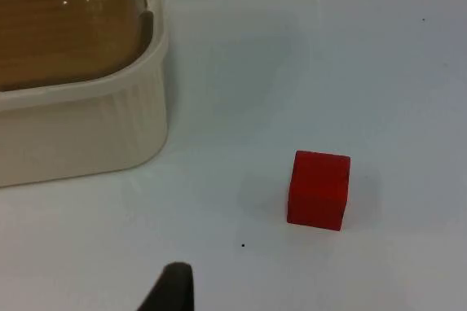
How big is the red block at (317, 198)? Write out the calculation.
Real span ≈ 6.7 cm
Edge pixels: (314, 226), (324, 153)
Span in the image = √((324 − 314)² + (226 − 153)²) = 74 px
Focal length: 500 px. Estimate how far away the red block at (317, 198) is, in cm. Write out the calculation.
Distance from the camera = focal length × real span / span in the image = 500 × 6.7 / 74 = 45.3 cm
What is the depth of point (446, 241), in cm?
43.1
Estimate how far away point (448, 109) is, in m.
0.53
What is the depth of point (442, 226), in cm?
44.1
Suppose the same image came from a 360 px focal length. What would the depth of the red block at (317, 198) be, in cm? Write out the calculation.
Distance from the camera = focal length × real span / span in the image = 360 × 6.7 / 74 = 32.6 cm
